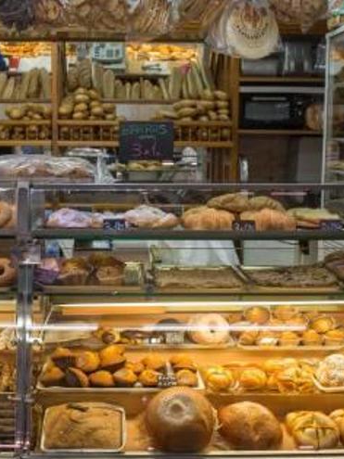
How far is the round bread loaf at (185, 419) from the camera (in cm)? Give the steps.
Edge pixels: (143, 419), (217, 419)
True size ≈ 23.3 cm
Size in the image = 217 - 143 = 74 px
Focal length ≈ 720 px
Distance = focal length * true size / size in the image = 720 * 23.3 / 74 = 226.7 cm
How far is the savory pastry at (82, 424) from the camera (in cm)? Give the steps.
Edge pixels: (41, 427), (125, 427)
True size ≈ 27.6 cm
Size in the image = 125 - 41 = 84 px
Distance = focal length * true size / size in the image = 720 * 27.6 / 84 = 236.6 cm
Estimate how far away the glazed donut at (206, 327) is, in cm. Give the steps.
Edge pixels: (186, 330), (230, 330)
True size ≈ 16.7 cm
Size in the image = 230 - 186 = 44 px
Distance = focal length * true size / size in the image = 720 * 16.7 / 44 = 273.3 cm
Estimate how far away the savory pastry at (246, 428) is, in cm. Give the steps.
Edge pixels: (218, 429), (282, 429)
True size ≈ 21.1 cm
Size in the image = 282 - 218 = 64 px
Distance = focal length * true size / size in the image = 720 * 21.1 / 64 = 237.4 cm
